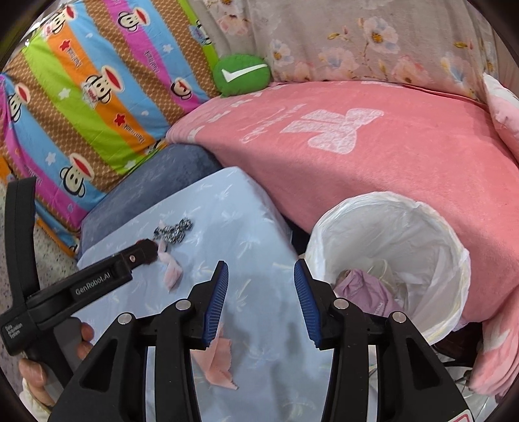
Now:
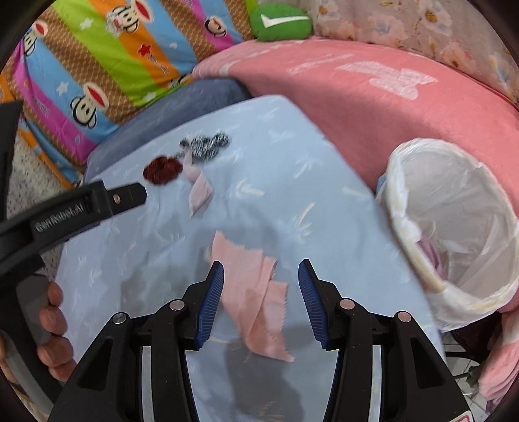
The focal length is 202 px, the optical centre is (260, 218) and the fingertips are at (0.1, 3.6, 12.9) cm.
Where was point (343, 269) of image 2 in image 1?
[269, 331]
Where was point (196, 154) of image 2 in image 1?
[167, 240]
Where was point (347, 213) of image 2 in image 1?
[274, 285]
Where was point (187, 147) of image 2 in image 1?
[159, 235]
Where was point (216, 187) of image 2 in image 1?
[184, 268]
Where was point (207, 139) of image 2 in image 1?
[173, 229]
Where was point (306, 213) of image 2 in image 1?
[244, 288]
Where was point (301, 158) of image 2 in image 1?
[244, 239]
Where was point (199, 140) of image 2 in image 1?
[167, 230]
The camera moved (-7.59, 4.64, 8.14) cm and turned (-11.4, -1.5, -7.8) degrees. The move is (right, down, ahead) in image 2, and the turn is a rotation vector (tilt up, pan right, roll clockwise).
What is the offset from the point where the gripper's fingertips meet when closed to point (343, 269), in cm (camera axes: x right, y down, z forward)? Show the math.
In image 1: (269, 331)
Lens distortion: too large to triangulate
Depth by eye ≈ 17.1 cm
Right of the camera ≈ 7.6 cm
Down from the camera ≈ 4.7 cm
From the fingertips = (right, down, depth) - fingertips = (7.6, 4.7, 17.1) - (0.1, 3.6, 12.9) = (7.5, 1.1, 4.2) cm
Between the fingers? no
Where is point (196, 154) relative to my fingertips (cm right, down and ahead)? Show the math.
In image 1: (167, 240)
Lens distortion: too large to triangulate
Depth by eye ≈ 29.7 cm
Right of the camera ≈ -10.3 cm
Down from the camera ≈ -10.2 cm
From the fingertips = (right, down, depth) - fingertips = (-10.3, -10.2, 29.7) - (0.1, 3.6, 12.9) = (-10.4, -13.8, 16.8) cm
Between the fingers? no
